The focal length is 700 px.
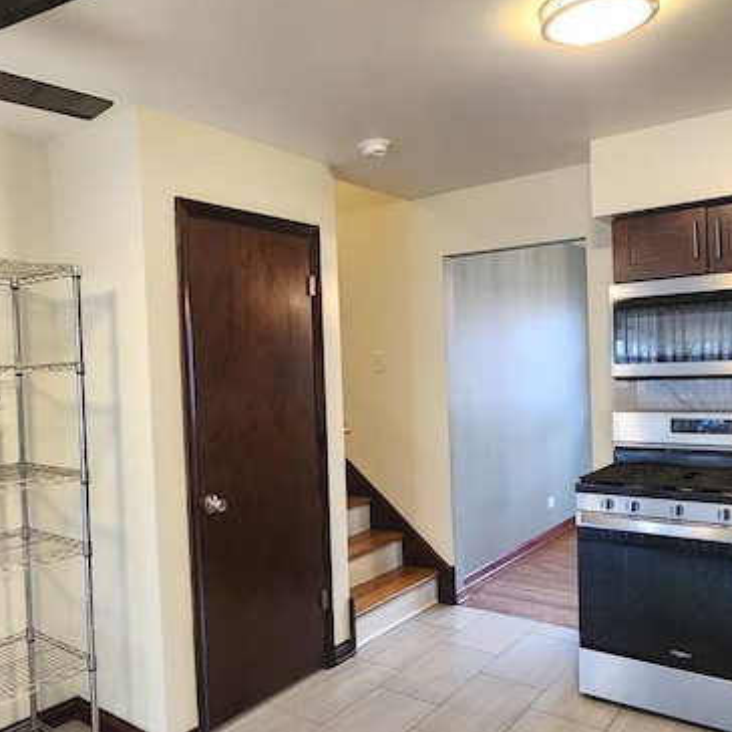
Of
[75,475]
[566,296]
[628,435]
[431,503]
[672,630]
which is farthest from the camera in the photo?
[566,296]

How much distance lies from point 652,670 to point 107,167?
2.94 metres

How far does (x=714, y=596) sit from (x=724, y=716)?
1.51 feet

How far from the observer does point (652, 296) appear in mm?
3286

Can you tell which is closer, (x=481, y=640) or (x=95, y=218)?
(x=95, y=218)

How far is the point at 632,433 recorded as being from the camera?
11.5 ft

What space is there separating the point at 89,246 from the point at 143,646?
1.59m

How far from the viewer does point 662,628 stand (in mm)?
2935

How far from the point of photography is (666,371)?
3.25m

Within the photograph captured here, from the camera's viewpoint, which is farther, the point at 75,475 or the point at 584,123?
the point at 584,123

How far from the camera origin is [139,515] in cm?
258

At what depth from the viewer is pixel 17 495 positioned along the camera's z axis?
2703 mm

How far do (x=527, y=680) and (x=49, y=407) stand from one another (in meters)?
2.46

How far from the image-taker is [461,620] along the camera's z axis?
159 inches

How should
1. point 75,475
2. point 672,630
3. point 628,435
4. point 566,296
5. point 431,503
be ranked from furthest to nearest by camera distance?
point 566,296 > point 431,503 > point 628,435 > point 672,630 > point 75,475

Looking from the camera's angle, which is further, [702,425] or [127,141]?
[702,425]

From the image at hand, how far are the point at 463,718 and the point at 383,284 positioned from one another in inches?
101

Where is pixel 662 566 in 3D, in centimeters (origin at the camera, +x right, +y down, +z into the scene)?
(114, 79, 292)

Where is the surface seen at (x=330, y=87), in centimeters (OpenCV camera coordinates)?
(-14, -98, 253)

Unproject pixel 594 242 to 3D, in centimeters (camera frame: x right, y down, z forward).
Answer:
(113, -62, 378)

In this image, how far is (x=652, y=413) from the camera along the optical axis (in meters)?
3.46

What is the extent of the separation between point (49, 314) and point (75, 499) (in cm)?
78

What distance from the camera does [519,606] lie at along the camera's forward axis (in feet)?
14.0
